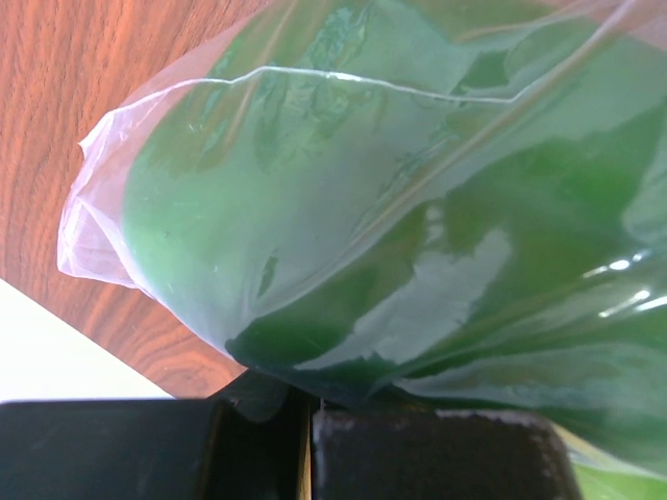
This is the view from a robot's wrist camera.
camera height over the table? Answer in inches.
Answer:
About 4.2in.
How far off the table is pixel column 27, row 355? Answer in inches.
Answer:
About 0.9in.
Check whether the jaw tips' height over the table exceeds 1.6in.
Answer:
No.
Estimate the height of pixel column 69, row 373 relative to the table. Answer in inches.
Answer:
About 0.7in.
